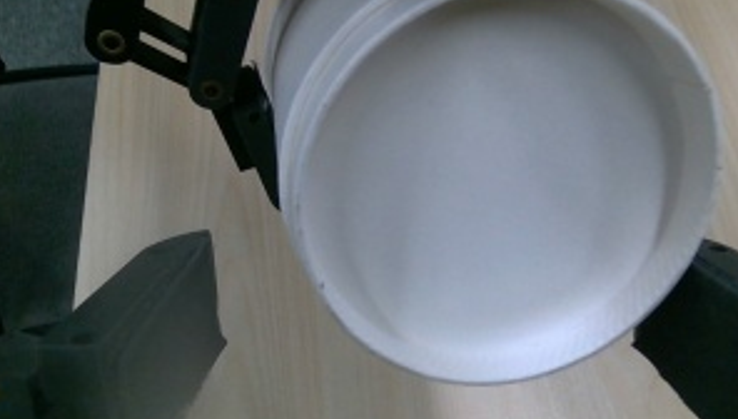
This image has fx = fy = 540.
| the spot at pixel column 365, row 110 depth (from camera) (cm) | 7.9 |
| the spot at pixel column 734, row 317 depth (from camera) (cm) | 7.4 |
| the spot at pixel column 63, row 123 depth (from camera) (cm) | 37.6 |
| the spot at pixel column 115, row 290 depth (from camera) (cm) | 7.7 |
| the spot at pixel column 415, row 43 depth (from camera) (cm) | 7.6 |
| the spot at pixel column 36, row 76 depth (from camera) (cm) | 50.3 |
